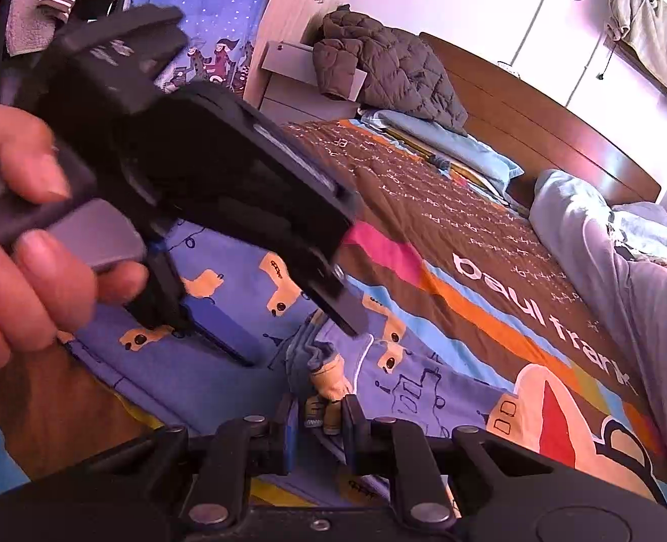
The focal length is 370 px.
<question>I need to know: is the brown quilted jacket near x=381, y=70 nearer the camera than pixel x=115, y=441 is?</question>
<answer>no</answer>
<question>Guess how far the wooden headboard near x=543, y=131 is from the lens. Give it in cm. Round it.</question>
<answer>Close to 159 cm.</answer>
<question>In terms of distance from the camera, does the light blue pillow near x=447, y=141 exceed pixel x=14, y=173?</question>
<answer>yes</answer>
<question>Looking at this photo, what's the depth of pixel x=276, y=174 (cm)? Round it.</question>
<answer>About 12 cm.</answer>
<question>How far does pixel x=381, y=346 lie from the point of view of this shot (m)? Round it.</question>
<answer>0.28 m, roughly.</answer>
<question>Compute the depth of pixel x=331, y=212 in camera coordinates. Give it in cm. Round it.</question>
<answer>Roughly 12 cm.</answer>
